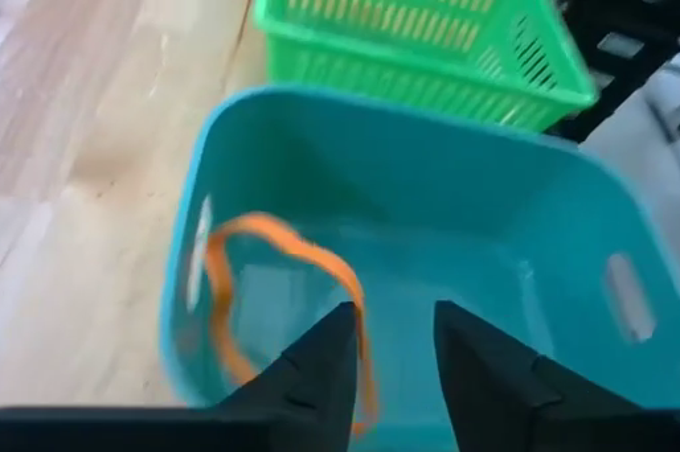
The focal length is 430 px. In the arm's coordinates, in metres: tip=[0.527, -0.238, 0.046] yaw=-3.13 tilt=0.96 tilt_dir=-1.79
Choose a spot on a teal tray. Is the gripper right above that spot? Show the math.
Teal tray: at (674, 331)
Going straight down, the gripper lands at: (344, 369)
Error right in the picture ~ 0.089 m
Error up in the picture ~ 0.004 m
Picture right, in the arm's axes = (cos(yaw), sin(yaw)) = (cos(-3.13), sin(-3.13)) = (-1.000, -0.012)
Picture up, in the arm's axes = (-sin(yaw), cos(yaw)) = (0.012, -1.000)
Move = error right * picture right + error up * picture up = 0.089 * (-1.000, -0.012) + 0.004 * (0.012, -1.000) = (-0.089, -0.005) m
Target = tip + move = (0.527, -0.238) + (-0.089, -0.005) = (0.438, -0.243) m
Length of the move = sqrt((-0.089)**2 + (-0.005)**2) = 0.089 m
Lined up (within 0.02 m)? 0.089 >= 0.02, so no
